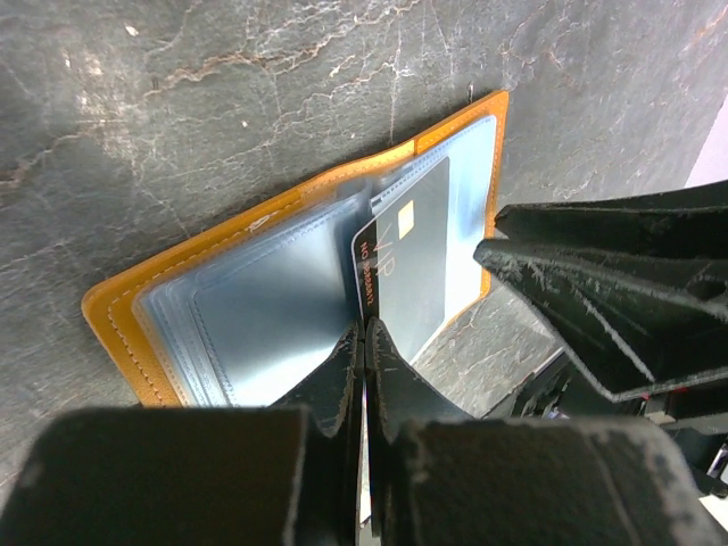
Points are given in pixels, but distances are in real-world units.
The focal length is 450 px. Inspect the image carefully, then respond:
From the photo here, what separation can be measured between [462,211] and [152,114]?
0.121 m

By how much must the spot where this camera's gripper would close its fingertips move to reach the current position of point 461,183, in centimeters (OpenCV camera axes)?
(3.7, -5.4, 2.1)

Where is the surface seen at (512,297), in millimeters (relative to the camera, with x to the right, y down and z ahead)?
(89, 15, 281)

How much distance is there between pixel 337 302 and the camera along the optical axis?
5.64 inches

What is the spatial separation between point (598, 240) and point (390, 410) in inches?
5.49

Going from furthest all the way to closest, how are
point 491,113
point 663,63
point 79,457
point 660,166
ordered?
1. point 660,166
2. point 663,63
3. point 491,113
4. point 79,457

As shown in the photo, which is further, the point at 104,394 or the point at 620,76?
the point at 620,76

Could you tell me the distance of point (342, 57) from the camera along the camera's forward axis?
0.117 m

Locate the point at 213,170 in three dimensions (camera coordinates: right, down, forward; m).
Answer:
(-0.037, -0.024, 0.104)

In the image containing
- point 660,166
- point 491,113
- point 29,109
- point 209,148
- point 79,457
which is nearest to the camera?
point 79,457

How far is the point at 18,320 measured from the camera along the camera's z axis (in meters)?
0.088

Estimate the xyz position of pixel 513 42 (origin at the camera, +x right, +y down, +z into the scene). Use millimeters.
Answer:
(54, -88, 168)

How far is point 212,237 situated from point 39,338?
0.042 m

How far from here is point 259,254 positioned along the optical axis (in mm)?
118

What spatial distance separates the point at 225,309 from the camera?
11.6 cm

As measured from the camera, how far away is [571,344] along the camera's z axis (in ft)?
0.586

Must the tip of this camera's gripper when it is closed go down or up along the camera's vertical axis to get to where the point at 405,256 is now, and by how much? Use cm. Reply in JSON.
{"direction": "up", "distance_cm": 2.6}

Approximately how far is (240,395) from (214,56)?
0.090 meters

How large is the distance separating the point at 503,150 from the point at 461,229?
0.142 feet

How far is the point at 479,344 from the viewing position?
276 mm

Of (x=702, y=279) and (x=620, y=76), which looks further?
(x=620, y=76)

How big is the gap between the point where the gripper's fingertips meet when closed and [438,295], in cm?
5.2

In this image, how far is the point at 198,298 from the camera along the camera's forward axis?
10.9cm

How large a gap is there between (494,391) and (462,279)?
171 mm

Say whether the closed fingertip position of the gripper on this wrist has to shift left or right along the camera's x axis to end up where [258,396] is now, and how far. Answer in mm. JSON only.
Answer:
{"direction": "left", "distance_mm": 32}

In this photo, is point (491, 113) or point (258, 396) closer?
point (258, 396)

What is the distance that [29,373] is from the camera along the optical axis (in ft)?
0.308
